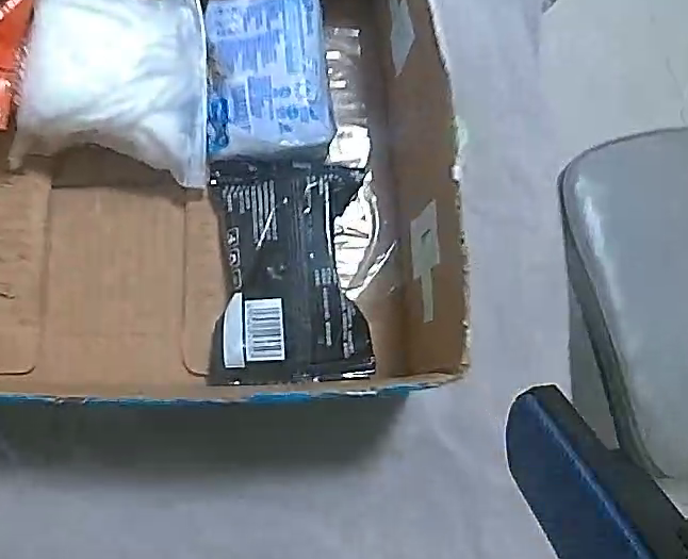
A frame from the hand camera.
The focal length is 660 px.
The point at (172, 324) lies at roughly 35.7 centimetres from the camera.
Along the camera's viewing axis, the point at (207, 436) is 34.7 centimetres out.
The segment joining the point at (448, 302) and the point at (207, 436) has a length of 15.3 centimetres.
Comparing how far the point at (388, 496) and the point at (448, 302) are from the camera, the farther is the point at (388, 496).
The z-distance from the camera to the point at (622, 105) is 125.9 centimetres.
